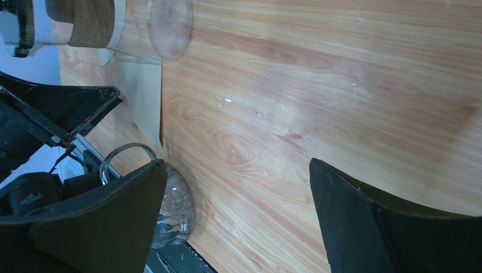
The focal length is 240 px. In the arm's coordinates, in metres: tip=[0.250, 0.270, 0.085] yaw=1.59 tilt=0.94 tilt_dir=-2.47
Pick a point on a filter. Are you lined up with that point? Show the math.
Filter: pixel (145, 99)
Where the gripper would land if lowered straight down: (288, 144)
Offset right in the picture ≈ -0.219 m
Offset up in the picture ≈ 0.033 m
Picture right, in the arm's axes = (cos(yaw), sin(yaw)) = (cos(1.59), sin(1.59)) = (-0.019, 1.000)
Picture up, in the arm's axes = (-sin(yaw), cos(yaw)) = (-1.000, -0.019)
Move = offset right × picture right + offset up × picture up = -0.219 × (-0.019, 1.000) + 0.033 × (-1.000, -0.019) = (-0.029, -0.220) m
Goal = tip + move = (0.250, 0.270) + (-0.029, -0.220) = (0.221, 0.050) m
Length of the move = √((-0.029)² + (-0.220)²) = 0.222 m
Lined up (within 0.02 m)? 0.222 ≥ 0.02, so no
